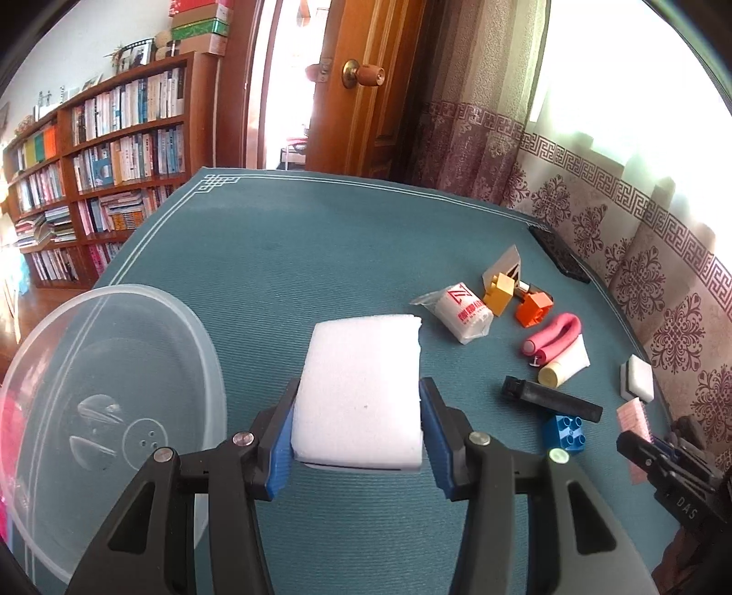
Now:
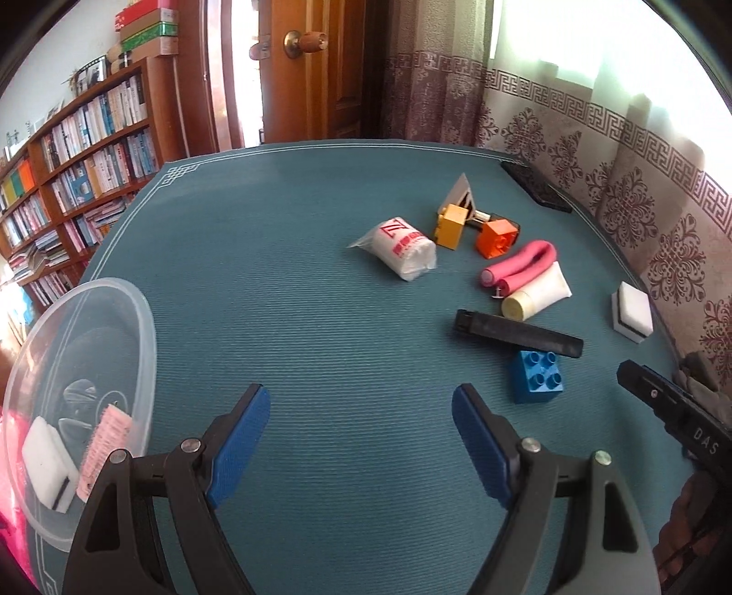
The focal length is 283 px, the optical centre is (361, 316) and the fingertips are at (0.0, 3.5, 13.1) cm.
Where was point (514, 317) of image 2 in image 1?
[550, 385]
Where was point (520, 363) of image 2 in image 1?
[555, 425]
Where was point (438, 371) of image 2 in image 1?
[488, 430]
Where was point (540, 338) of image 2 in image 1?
[571, 405]
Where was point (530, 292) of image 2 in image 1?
[561, 362]
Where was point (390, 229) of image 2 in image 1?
[456, 294]
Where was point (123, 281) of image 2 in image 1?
[166, 294]
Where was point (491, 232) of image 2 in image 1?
[533, 304]
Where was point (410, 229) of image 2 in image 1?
[473, 296]
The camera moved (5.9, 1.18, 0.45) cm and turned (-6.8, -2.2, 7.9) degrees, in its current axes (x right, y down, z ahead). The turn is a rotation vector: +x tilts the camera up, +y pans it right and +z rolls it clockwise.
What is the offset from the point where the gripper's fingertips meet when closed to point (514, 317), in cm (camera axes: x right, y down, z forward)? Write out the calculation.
Match in image 1: (550, 385)
Lens distortion: too large to triangulate
Depth ≈ 20.0 cm
Right of the camera ≈ 12.1 cm
Down from the camera ≈ 0.1 cm
From the fingertips = (right, down, depth) - fingertips = (12.1, 0.1, 20.0) - (0.0, 3.5, 13.1) = (12.1, -3.4, 6.9) cm
If I closed now, would that point be between the fingertips? no
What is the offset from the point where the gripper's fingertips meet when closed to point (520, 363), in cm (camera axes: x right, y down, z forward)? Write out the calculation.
Match in image 1: (555, 425)
Lens distortion: too large to triangulate
Depth ≈ 16.8 cm
Right of the camera ≈ 10.8 cm
Down from the camera ≈ 3.2 cm
From the fingertips = (right, down, depth) - fingertips = (10.8, 3.2, 16.8) - (0.0, 3.5, 13.1) = (10.8, -0.3, 3.7) cm
If I closed now, would that point be between the fingertips? no
